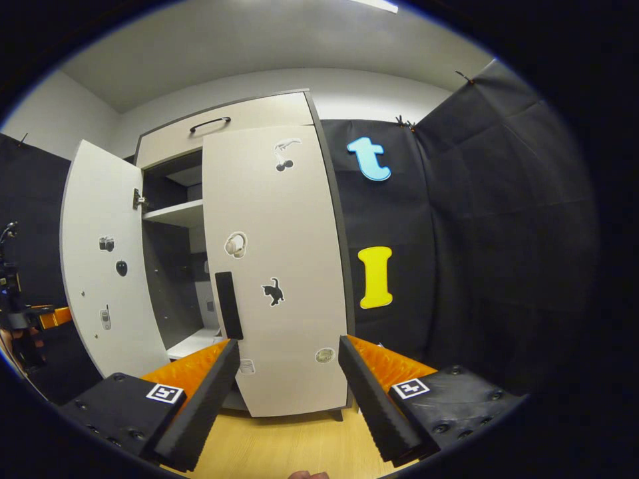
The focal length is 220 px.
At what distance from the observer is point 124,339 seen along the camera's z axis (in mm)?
266

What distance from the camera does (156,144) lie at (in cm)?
40.4

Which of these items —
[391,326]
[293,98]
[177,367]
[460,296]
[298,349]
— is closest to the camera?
[177,367]

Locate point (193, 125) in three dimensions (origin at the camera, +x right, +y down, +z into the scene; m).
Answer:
(-0.320, -0.358, 0.423)

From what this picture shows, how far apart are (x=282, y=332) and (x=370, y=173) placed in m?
0.933

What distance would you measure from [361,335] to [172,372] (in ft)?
3.499

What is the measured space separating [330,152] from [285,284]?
34.44 inches

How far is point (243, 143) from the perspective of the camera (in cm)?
42.5

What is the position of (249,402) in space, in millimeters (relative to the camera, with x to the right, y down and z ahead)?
(-158, 488, 383)

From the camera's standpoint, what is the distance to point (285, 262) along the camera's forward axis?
1.352 feet

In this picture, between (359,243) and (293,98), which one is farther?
(359,243)

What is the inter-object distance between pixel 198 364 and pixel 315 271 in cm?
33.5

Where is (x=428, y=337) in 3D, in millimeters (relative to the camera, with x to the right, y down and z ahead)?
(687, 645, 1038)

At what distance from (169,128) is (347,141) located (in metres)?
0.893

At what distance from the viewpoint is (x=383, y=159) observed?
3.519 feet

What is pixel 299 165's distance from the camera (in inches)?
16.97

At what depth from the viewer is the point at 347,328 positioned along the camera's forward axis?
414mm

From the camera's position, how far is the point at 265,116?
0.442 metres

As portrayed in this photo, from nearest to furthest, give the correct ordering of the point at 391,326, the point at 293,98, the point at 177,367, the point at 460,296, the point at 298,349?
the point at 177,367 → the point at 298,349 → the point at 293,98 → the point at 460,296 → the point at 391,326

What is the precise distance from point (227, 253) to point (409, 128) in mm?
1402

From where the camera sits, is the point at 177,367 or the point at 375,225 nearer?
the point at 177,367

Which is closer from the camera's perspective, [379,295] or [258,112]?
[258,112]

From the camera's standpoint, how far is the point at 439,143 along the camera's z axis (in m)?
0.944
